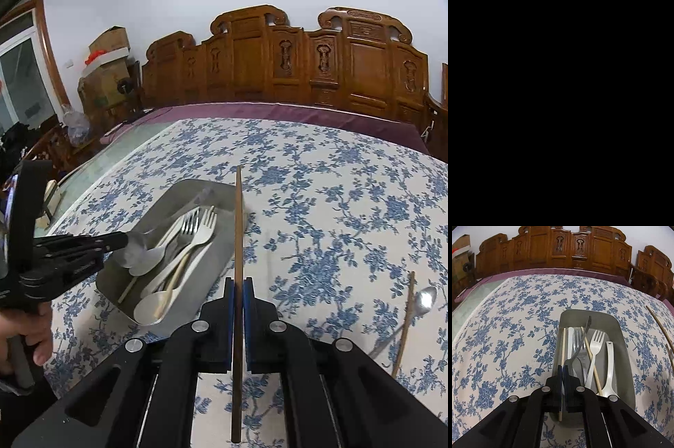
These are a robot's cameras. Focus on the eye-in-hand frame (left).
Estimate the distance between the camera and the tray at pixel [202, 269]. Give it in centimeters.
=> Its depth is about 21.7 cm.
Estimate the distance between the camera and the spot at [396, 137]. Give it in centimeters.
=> Its depth is about 61.9 cm.
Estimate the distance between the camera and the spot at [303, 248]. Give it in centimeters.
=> Its depth is about 25.6 cm.
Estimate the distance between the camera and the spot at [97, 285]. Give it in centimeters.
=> Its depth is about 21.6 cm.
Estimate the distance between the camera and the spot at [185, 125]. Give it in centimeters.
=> Its depth is about 68.1 cm.
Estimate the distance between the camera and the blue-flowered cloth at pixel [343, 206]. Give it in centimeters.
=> Its depth is about 28.8 cm.
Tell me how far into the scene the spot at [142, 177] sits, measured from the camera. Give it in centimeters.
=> The spot at [142, 177] sits about 48.3 cm away.
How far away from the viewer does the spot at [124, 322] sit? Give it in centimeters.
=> The spot at [124, 322] sits about 23.2 cm away.
